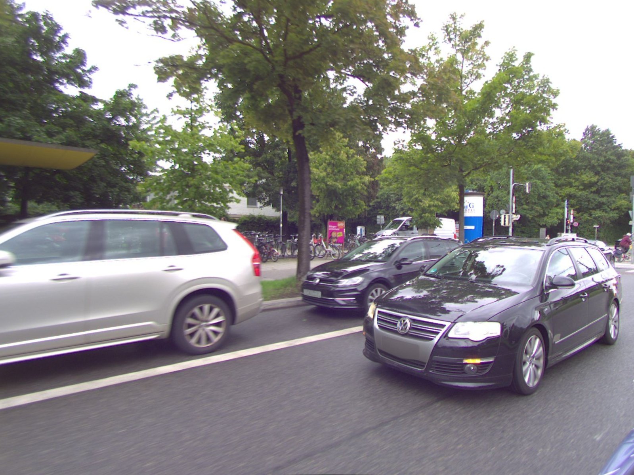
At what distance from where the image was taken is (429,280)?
468 cm

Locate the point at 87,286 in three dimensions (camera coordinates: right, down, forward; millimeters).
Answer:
(-2412, 499, 4241)

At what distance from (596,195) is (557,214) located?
7082 mm

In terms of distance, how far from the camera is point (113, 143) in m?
19.8

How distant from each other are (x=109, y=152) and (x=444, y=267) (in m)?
23.5

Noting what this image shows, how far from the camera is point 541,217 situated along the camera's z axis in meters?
49.4

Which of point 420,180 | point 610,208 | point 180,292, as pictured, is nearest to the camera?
point 180,292

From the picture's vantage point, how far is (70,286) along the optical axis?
13.6 feet

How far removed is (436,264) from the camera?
5.34 meters

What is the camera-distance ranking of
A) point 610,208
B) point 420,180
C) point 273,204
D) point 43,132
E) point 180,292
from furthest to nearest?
point 610,208, point 273,204, point 43,132, point 420,180, point 180,292

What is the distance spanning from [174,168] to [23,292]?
36.3 ft

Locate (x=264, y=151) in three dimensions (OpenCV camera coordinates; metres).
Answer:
(-3.70, -5.82, 27.81)

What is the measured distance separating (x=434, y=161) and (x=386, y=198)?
4921 centimetres

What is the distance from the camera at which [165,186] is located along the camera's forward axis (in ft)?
48.0

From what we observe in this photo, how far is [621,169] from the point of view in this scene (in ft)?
171

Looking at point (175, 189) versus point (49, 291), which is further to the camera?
point (175, 189)

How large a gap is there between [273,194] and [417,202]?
384 inches

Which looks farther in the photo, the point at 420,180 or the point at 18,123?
the point at 18,123

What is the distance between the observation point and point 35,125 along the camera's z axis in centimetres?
1757

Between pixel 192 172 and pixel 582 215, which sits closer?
pixel 192 172

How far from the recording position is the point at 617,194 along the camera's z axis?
49842 millimetres

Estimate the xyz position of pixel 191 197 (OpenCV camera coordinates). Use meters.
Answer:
(-4.75, -1.47, 15.14)

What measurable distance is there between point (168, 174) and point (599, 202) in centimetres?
5528
